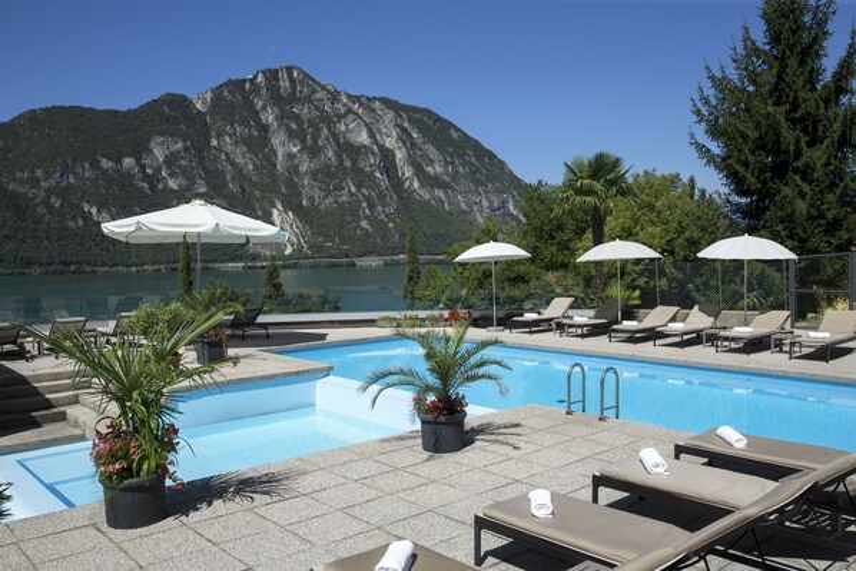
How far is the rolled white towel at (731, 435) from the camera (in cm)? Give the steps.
Edges: (718, 426), (746, 447)
Actual span ≈ 27.8 cm
Apparent span = √((746 − 718)² + (447 − 426)²) = 35 px
Focal length ≈ 710 px
Distance = focal length × actual span / apparent span = 710 × 27.8 / 35 = 563.9 cm
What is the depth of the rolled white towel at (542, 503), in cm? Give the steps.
Edges: (541, 488), (541, 518)
Actual span ≈ 17.4 cm
Apparent span = 518 − 488 = 30 px
Distance = focal length × actual span / apparent span = 710 × 17.4 / 30 = 411.8 cm
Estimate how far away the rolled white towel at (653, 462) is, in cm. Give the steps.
Edges: (643, 448), (663, 475)
Actual span ≈ 22.9 cm
Apparent span = √((663 − 643)² + (475 − 448)²) = 34 px
Distance = focal length × actual span / apparent span = 710 × 22.9 / 34 = 478.2 cm
